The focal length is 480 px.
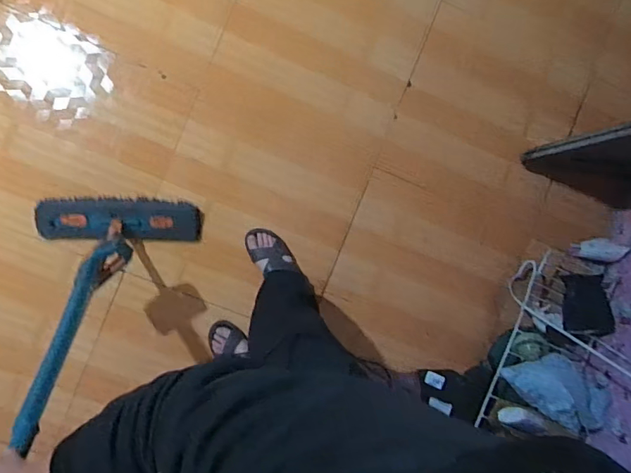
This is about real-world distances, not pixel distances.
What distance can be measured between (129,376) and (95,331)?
165mm

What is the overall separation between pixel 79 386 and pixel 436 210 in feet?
3.918

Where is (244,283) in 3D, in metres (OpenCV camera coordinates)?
(-0.212, 0.141, 1.451)

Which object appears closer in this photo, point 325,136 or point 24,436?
point 24,436

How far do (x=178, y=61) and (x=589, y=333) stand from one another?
4.810ft

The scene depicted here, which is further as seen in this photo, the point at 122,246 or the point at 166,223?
the point at 166,223

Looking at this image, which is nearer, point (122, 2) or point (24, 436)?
point (24, 436)

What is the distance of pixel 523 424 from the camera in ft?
4.405

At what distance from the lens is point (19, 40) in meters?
1.370

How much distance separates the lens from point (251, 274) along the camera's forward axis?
145.0cm

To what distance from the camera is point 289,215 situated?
1.472 m

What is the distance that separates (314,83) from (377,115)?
22.3 cm

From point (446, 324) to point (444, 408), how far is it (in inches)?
10.12

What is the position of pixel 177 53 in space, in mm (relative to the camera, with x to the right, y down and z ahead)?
(-402, -535, 1410)

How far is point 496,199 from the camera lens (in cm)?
151.9

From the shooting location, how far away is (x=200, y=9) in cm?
146.8

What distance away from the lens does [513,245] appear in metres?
1.553

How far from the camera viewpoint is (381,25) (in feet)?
4.895

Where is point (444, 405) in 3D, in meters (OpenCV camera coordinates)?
(0.396, 0.516, 1.480)

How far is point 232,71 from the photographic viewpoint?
1.398 meters

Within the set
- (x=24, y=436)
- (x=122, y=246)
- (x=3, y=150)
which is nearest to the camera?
(x=24, y=436)

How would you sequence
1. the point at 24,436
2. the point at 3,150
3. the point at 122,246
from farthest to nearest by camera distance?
the point at 3,150, the point at 122,246, the point at 24,436

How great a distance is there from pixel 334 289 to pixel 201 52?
82.4 cm
